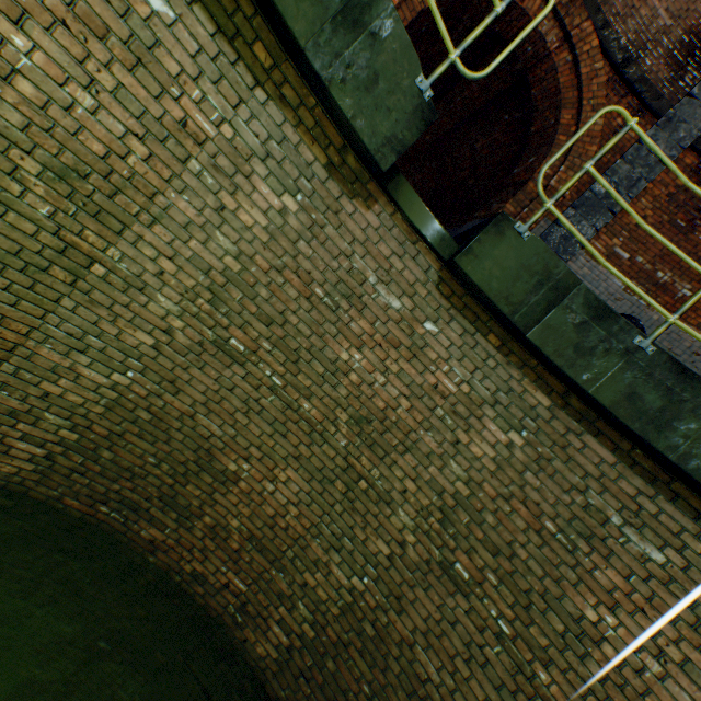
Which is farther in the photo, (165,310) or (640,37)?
(640,37)

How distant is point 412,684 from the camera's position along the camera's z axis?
10.8ft

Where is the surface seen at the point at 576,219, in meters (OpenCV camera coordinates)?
(4.03, -2.33, 6.25)

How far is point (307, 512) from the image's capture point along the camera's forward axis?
373 centimetres

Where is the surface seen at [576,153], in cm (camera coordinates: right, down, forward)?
(404, -351, 626)

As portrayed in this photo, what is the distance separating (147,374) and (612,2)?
932cm

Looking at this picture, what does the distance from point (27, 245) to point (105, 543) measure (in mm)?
3043

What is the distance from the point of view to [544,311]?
3.20 metres

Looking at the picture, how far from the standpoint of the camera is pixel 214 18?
7.48 feet

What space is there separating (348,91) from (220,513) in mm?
4060

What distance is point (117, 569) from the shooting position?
376 cm

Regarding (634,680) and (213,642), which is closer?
(634,680)

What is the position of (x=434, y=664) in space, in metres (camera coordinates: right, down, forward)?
(0.78, 2.93, 3.28)

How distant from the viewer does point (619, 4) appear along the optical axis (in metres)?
6.04

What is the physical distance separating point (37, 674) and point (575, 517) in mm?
5972

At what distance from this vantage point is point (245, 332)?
3332 mm

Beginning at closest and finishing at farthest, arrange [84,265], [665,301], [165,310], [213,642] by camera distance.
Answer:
1. [84,265]
2. [165,310]
3. [213,642]
4. [665,301]

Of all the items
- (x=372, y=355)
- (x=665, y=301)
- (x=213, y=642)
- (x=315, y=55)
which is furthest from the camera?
(x=665, y=301)

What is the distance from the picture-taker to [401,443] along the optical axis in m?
3.65

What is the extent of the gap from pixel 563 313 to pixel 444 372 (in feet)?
3.93

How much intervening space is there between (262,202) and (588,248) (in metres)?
2.88

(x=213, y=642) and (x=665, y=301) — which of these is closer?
(x=213, y=642)

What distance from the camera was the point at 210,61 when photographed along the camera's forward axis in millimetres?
2393
